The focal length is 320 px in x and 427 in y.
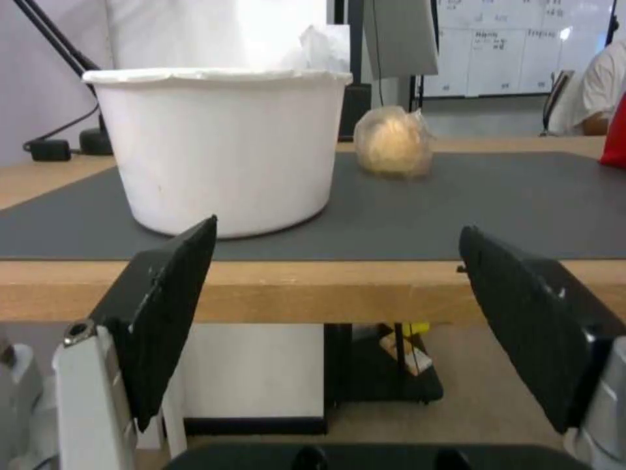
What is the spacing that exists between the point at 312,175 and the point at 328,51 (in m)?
0.539

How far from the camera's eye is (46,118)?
0.733m

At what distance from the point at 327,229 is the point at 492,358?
1.525 meters

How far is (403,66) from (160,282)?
77.15 inches

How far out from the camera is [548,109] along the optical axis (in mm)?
2067

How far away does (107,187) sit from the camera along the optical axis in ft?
1.214

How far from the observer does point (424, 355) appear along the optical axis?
1.348 m

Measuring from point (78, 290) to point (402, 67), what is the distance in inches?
75.64

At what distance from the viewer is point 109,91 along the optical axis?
21.5 cm

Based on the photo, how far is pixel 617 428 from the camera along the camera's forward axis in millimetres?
69

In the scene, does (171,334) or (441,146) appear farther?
(441,146)

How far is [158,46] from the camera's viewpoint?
79.7 centimetres

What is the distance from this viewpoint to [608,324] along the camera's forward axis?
74 mm

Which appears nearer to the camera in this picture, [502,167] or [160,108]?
[160,108]

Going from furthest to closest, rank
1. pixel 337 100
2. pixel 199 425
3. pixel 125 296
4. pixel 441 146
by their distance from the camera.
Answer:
1. pixel 199 425
2. pixel 441 146
3. pixel 337 100
4. pixel 125 296

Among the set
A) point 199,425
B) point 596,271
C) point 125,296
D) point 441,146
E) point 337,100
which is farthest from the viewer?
point 199,425

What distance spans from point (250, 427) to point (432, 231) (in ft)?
3.492

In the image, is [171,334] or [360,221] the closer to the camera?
[171,334]

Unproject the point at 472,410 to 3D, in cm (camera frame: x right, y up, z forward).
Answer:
(62.6, -50.9, 122.6)

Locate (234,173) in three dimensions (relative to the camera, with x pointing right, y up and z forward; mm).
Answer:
(-54, 32, 218)

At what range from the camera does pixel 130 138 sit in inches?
8.82

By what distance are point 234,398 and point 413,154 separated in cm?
95.1

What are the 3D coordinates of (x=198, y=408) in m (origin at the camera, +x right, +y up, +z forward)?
(-0.404, -0.458, 1.117)
